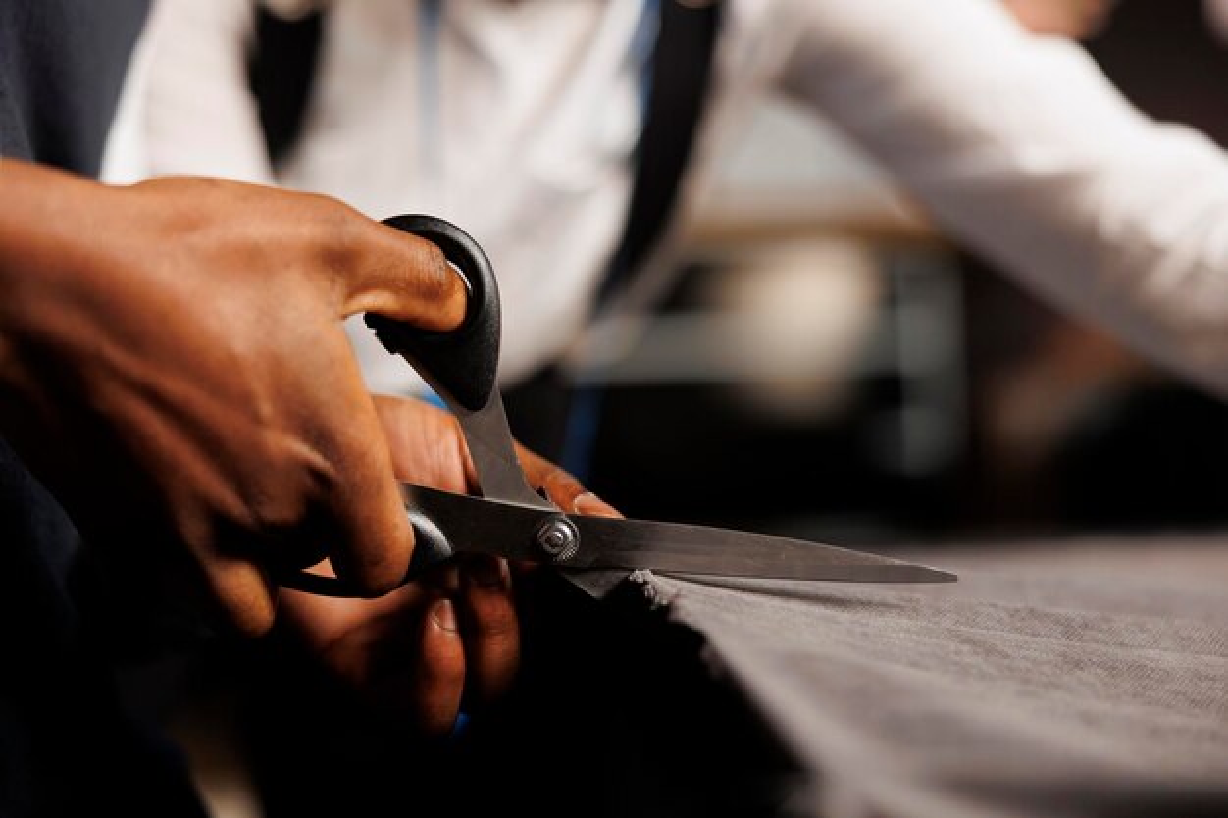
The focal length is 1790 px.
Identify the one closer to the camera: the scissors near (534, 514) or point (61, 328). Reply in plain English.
Point (61, 328) is closer to the camera.

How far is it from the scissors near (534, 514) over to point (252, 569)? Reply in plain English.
Approximately 8.9 centimeters.

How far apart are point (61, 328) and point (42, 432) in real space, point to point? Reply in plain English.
My estimate is 3.5 centimeters.

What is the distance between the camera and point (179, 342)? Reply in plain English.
Looks like 46.7 centimeters.

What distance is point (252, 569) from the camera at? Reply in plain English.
50.9 centimeters.

